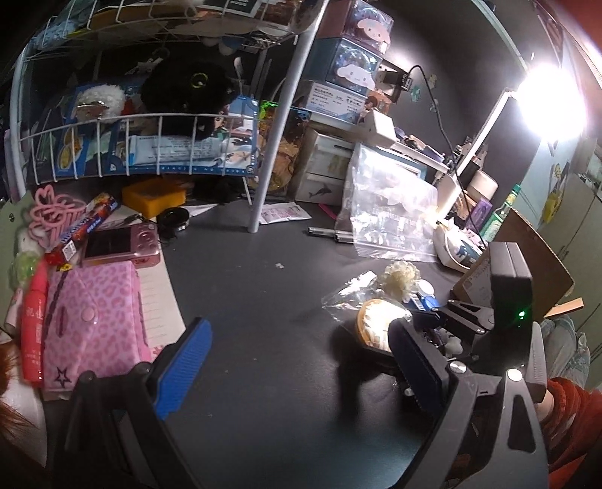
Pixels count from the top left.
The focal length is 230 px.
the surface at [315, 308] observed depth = 235 mm.
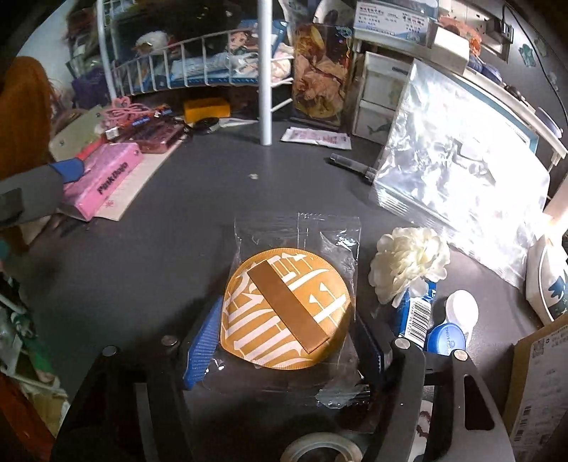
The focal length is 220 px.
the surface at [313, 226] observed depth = 163 mm.
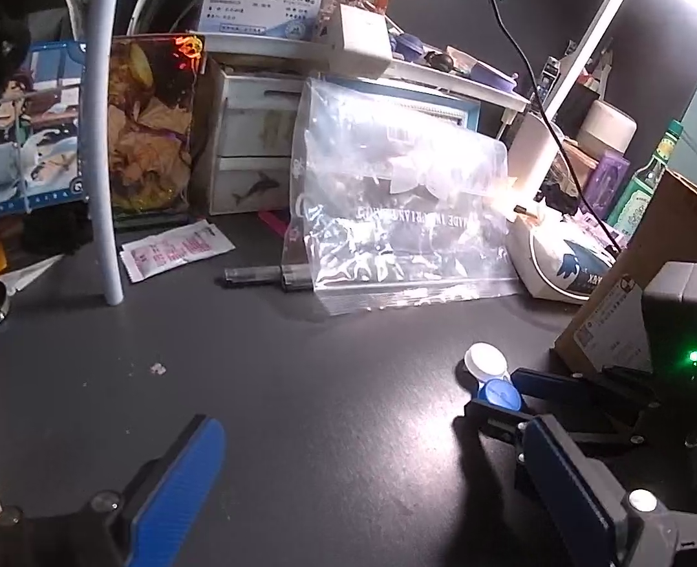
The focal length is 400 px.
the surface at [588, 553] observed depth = 61 mm.
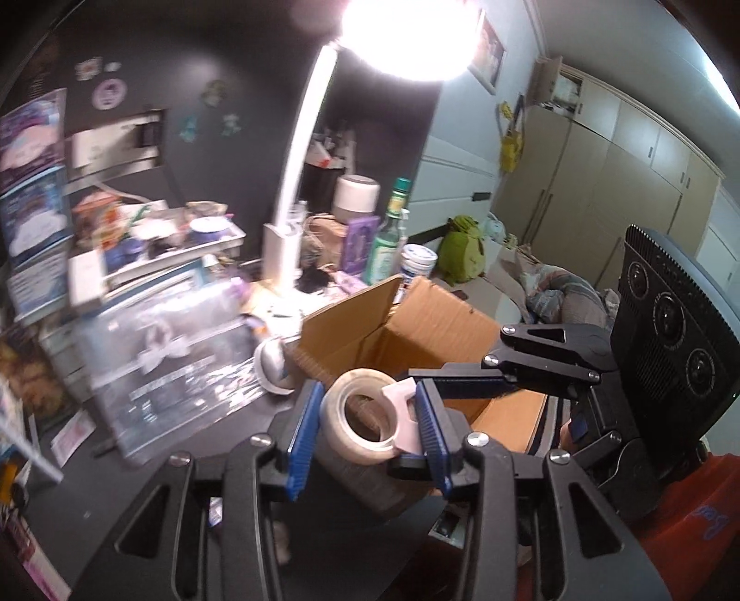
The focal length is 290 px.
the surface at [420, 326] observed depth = 314 mm.
